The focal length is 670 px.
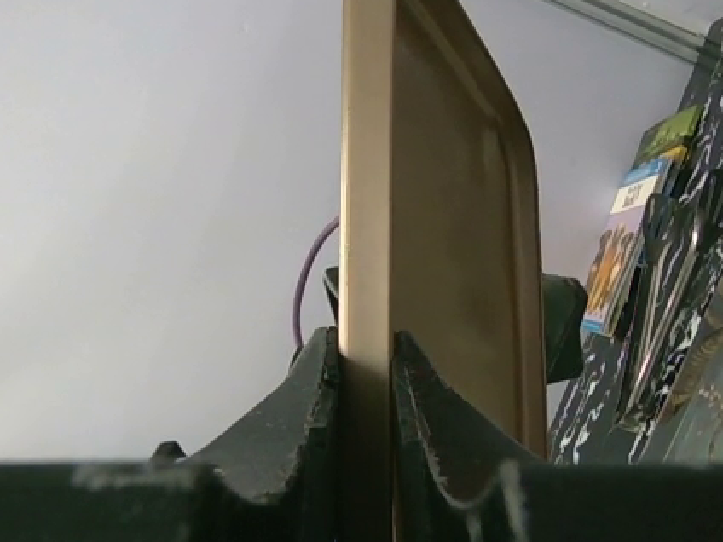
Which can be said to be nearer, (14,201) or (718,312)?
(718,312)

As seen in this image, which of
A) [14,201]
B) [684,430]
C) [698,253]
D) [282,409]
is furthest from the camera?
[14,201]

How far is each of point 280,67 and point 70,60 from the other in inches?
11.06

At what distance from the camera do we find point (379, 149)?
13.0cm

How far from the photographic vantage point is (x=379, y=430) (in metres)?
0.12

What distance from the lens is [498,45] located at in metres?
0.92

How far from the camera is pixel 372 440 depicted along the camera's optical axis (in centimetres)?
11.5

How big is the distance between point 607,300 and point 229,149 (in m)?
0.53

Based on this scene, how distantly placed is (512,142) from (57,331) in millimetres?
804

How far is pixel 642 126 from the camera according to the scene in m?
0.93

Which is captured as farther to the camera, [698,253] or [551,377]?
[698,253]

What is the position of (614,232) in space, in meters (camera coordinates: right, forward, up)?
(0.336, 0.876, 0.051)

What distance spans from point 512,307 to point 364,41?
0.541ft

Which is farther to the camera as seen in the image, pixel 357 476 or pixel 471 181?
pixel 471 181

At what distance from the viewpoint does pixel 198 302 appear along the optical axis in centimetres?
91.7

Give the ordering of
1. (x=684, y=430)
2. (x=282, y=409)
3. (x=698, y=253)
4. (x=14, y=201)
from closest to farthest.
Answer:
(x=282, y=409), (x=684, y=430), (x=698, y=253), (x=14, y=201)

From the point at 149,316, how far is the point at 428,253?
804 mm

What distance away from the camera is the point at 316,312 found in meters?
0.92

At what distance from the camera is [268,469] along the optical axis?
72mm

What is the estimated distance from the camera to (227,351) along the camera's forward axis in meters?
0.92

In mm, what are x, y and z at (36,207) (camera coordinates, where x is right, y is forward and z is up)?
(-438, 902, 87)

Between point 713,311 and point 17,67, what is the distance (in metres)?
0.89

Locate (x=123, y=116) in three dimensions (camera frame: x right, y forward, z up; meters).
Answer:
(-0.321, 0.899, 0.208)
